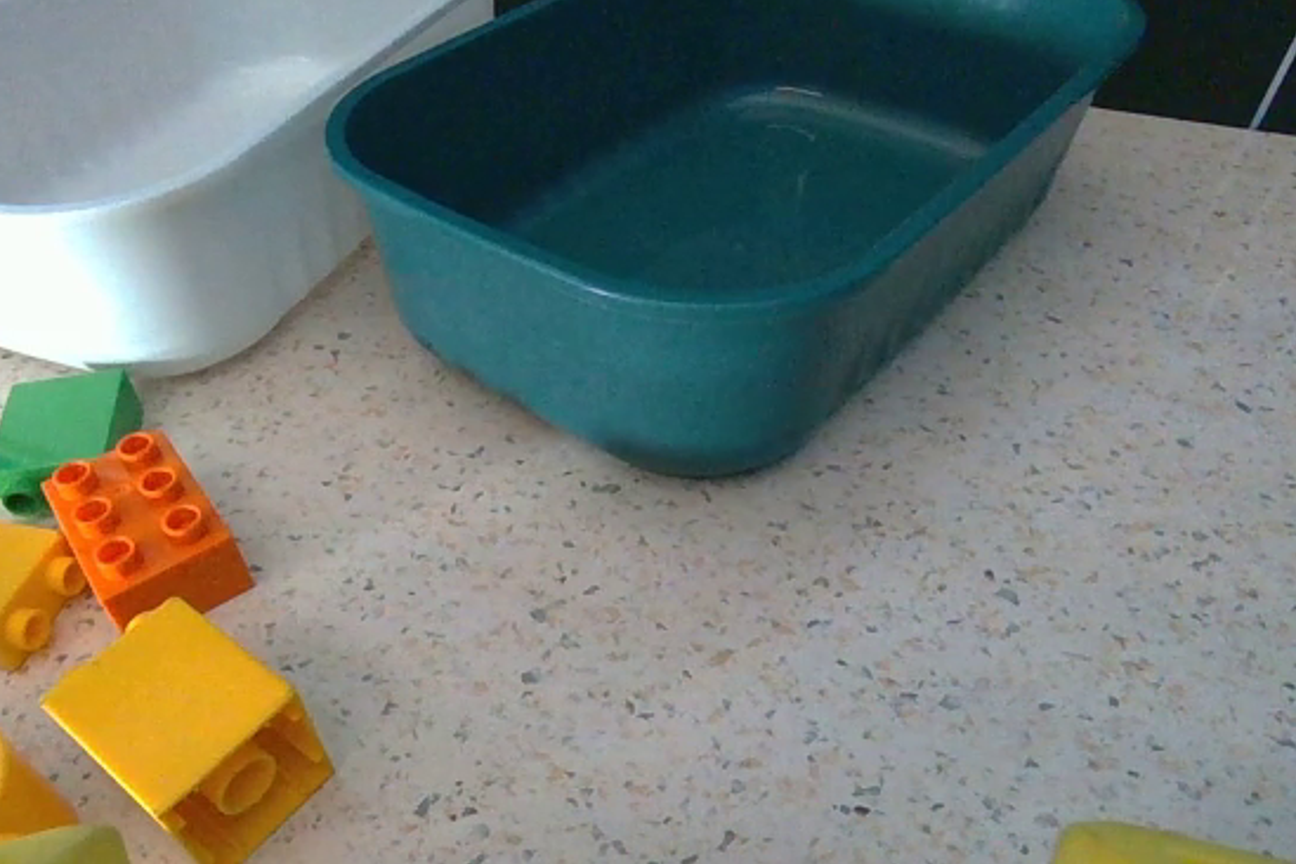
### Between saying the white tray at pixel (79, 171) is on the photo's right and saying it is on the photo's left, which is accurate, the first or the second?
the second

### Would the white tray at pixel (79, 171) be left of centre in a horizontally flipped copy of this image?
no

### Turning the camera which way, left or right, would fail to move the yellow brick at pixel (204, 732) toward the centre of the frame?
right

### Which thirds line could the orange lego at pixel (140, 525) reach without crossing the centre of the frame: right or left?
left

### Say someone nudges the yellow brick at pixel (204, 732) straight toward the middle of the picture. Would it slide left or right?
right

